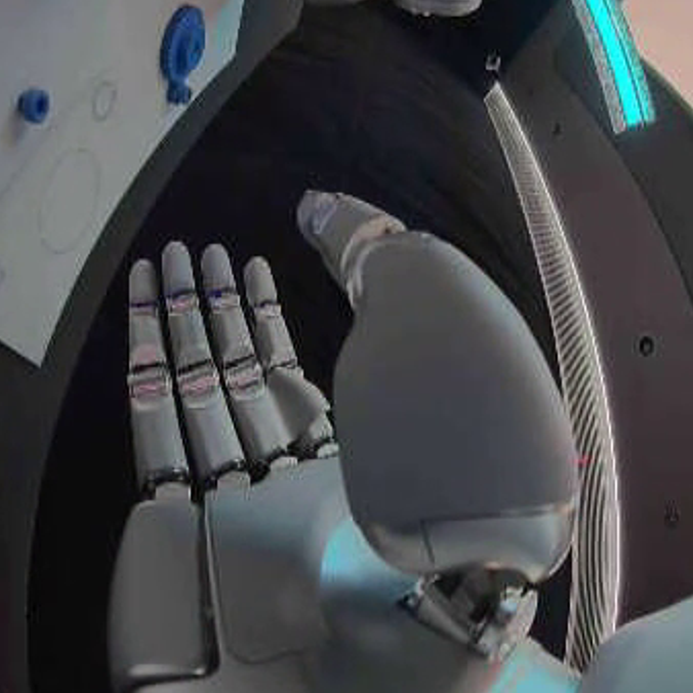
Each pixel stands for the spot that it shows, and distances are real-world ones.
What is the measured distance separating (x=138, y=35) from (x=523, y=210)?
2.19m

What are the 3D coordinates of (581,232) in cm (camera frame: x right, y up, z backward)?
(144.0, 49.8, -126.9)

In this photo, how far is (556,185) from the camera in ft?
4.83

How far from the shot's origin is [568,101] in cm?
139.5

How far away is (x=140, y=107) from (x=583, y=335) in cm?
174.2

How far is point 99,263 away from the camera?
19.6 cm

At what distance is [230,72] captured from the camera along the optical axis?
1.038 ft

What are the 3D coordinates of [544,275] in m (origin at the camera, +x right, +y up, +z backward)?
(1.216, 0.308, -1.424)

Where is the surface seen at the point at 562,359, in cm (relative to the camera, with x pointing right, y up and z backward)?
(114.0, -9.6, -121.7)

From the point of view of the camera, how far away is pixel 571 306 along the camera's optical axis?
4.082ft

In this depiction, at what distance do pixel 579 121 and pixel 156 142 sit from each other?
2470 mm

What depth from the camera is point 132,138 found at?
166 mm

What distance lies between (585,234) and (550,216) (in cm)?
28.9

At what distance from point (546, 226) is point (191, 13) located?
2020 mm

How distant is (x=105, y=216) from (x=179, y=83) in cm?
12.0

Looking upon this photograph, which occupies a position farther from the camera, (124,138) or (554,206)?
(554,206)

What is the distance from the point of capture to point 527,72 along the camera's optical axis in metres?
1.83

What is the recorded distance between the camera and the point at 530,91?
1791mm

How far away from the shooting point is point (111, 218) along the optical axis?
193mm
